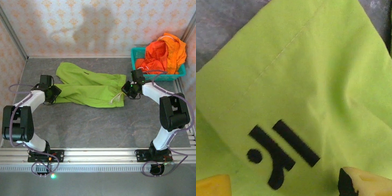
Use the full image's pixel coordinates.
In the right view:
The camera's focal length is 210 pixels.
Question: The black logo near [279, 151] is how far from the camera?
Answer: approximately 103 mm

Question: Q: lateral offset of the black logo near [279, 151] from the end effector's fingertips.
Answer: 2 mm to the left

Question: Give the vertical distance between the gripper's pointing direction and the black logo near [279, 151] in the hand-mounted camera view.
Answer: 5 mm up

